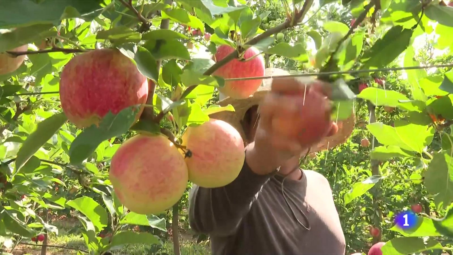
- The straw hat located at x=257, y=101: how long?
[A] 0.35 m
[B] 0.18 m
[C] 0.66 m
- [A] 0.35 m
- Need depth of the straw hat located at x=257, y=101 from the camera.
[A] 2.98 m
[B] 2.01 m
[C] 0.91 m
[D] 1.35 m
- [D] 1.35 m
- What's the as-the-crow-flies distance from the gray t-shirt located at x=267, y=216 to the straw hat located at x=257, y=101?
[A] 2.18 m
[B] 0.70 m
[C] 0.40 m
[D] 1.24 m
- [C] 0.40 m
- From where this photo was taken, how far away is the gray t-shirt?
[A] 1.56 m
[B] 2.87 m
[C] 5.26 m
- [A] 1.56 m
